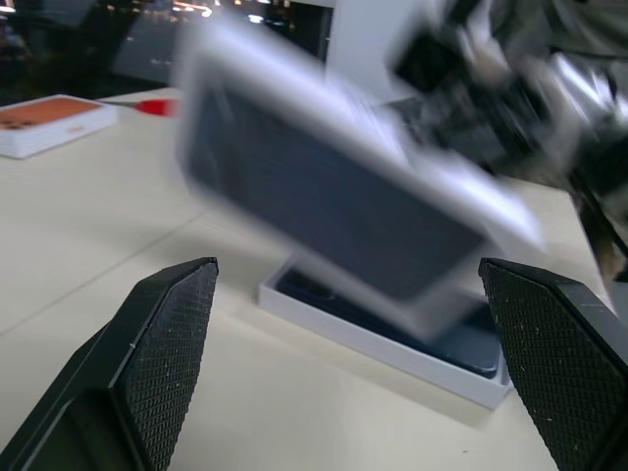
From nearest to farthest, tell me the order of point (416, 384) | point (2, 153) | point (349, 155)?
point (349, 155) < point (416, 384) < point (2, 153)

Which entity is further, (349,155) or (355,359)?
(355,359)

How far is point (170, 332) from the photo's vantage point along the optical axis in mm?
73

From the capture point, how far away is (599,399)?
60 mm

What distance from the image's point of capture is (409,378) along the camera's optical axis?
0.238 meters

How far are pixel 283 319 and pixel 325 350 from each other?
0.038 meters

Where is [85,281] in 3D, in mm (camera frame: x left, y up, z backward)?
(164, -32, -276)

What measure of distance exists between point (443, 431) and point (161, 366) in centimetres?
19.2

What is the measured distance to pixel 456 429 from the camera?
213mm

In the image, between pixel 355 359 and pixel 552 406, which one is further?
pixel 355 359

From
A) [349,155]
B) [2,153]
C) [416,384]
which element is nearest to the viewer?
[349,155]

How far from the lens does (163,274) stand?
0.272ft

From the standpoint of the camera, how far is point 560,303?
71 millimetres

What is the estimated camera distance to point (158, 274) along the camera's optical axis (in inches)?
3.26

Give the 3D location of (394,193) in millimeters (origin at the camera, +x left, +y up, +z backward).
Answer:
(-34, 18, -161)

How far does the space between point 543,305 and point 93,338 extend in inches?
3.28

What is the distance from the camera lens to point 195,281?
88 mm

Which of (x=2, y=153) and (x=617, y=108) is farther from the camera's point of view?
(x=2, y=153)

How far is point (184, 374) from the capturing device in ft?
0.263

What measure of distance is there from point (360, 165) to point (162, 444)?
0.119 metres

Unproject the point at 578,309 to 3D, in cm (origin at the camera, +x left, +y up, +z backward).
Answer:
(-4.7, -1.3, -6.8)

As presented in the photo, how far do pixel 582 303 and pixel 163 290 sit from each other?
78mm
